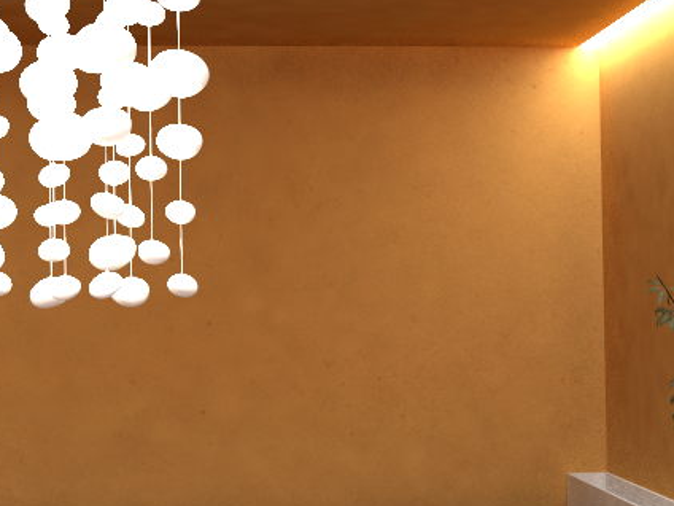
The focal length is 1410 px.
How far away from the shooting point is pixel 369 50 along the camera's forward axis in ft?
28.0

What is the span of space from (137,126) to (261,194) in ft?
2.74

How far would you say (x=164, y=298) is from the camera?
836cm

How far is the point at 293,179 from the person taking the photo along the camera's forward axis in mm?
8445

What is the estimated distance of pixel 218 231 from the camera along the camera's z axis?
8.40 meters

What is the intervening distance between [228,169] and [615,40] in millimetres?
2412

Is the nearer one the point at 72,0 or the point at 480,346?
the point at 72,0

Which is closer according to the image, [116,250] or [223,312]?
[116,250]

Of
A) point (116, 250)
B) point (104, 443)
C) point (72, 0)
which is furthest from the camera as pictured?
point (104, 443)

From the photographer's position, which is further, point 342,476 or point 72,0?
point 342,476

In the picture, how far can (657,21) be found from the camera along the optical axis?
24.7 feet

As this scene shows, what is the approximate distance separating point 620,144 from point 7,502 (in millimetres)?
4146

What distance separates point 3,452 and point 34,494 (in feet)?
0.98

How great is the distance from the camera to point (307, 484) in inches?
330

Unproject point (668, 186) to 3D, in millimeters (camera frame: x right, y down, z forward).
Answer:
(1738, -346, 7388)

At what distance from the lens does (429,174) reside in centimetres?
853

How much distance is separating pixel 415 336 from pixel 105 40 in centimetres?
537

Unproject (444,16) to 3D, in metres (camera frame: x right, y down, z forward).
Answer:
(0.58, -1.28, 7.65)

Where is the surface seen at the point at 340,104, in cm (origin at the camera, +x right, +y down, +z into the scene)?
(2, -89, 849)

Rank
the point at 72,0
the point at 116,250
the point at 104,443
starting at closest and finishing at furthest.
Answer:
the point at 116,250
the point at 72,0
the point at 104,443

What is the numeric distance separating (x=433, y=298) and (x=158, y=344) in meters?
1.67

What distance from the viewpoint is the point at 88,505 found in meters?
8.27

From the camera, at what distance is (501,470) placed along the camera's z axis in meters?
8.51
